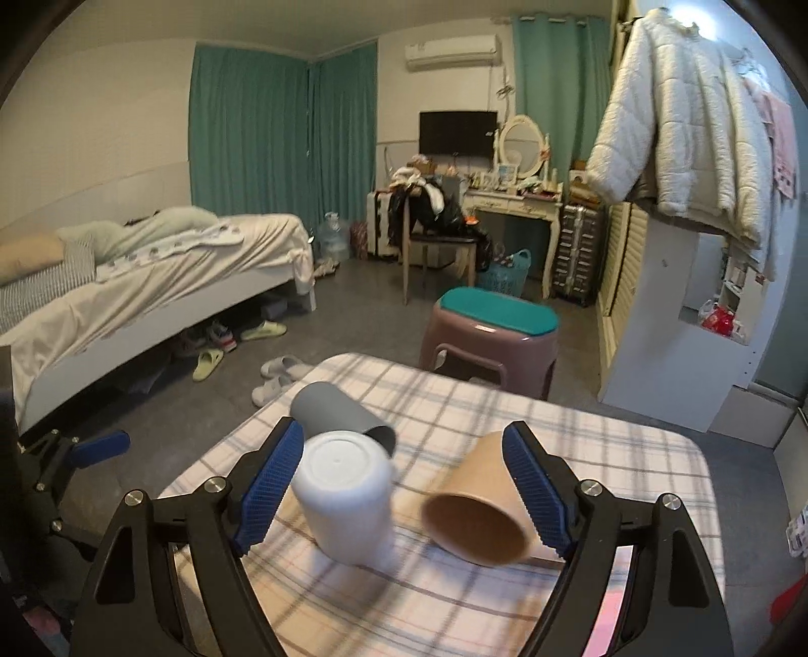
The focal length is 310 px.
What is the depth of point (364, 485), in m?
0.17
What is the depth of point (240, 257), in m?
1.31
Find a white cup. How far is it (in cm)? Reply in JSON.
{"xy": [346, 498], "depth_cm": 16.5}
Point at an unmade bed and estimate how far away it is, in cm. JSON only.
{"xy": [152, 268], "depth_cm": 94.0}
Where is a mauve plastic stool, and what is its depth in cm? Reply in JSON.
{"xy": [493, 334], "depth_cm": 67.8}
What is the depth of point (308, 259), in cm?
165.7
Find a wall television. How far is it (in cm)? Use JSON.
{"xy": [457, 133], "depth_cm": 227.5}
